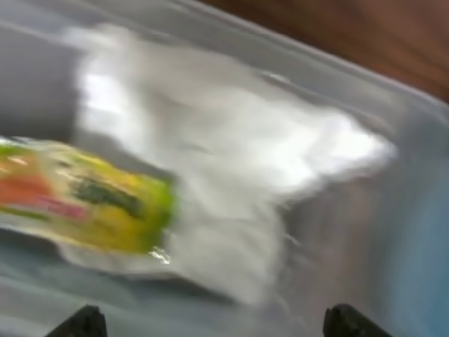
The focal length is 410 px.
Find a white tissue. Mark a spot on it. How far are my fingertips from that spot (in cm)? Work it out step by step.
Where the fingertips would meet: pixel (208, 326), depth ≈ 9.5 cm
White tissue: pixel (252, 147), depth ≈ 22.8 cm
Forward = object depth - fingertip depth = 22.8 - 9.5 = 13.3 cm
Right of the fingertips ≈ 2.3 cm
Down from the fingertips ≈ -5.3 cm
Distance = √(forward² + right² + down²) = √(13.3² + 2.3² + (-5.3)²) = 14.5 cm
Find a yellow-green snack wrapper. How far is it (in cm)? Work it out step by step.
Pixel: (34, 187)
Edge pixels: (38, 235), (56, 143)
Span in the image = √((56 - 38)² + (235 - 143)²) = 94 px
Physical span ≈ 4.9 cm
Distance = focal length · physical span / span in the image = 410 · 4.9 / 94 = 21.4 cm
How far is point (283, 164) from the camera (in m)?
0.233
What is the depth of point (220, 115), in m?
0.223
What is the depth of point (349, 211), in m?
0.269
